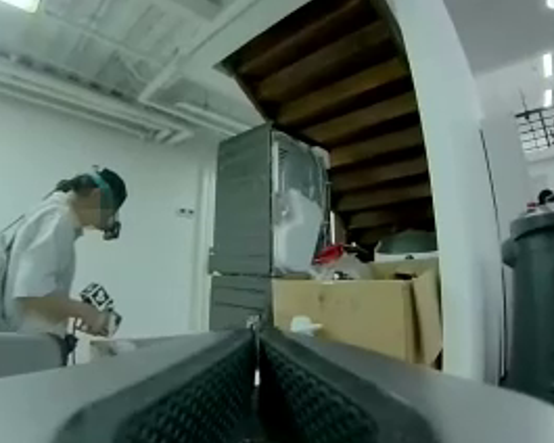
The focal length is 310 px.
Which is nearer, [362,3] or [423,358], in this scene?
[423,358]

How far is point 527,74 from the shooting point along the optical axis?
15.144ft

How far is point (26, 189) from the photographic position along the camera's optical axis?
7.064 ft

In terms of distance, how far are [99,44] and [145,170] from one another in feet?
4.227

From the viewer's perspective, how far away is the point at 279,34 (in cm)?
189.1

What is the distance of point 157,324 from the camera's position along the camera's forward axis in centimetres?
293.3

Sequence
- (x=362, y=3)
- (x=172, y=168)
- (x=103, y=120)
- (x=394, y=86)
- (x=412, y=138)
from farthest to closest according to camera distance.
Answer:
(x=172, y=168)
(x=103, y=120)
(x=412, y=138)
(x=394, y=86)
(x=362, y=3)

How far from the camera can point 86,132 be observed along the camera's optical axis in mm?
2539

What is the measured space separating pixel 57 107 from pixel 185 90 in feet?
3.697

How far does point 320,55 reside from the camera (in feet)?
6.412

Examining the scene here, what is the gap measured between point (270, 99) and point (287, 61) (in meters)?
0.365

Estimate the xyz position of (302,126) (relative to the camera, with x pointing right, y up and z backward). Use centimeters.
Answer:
(21.2, 77.7, -250.7)

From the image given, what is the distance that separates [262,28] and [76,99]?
5.293 feet

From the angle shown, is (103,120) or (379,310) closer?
(379,310)

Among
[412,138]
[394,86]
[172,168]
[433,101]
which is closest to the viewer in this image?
[433,101]

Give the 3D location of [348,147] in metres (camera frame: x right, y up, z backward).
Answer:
(0.591, 0.600, -2.517)

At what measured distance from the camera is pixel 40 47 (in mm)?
1921

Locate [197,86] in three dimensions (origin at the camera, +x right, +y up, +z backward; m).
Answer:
(-0.682, 1.146, -2.481)

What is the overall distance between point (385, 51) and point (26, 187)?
9.587ft

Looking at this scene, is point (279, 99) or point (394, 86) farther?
point (279, 99)

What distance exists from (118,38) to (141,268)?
2.036 meters

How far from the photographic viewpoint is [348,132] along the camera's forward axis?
231.5 centimetres

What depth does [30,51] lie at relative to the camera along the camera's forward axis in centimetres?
194.8
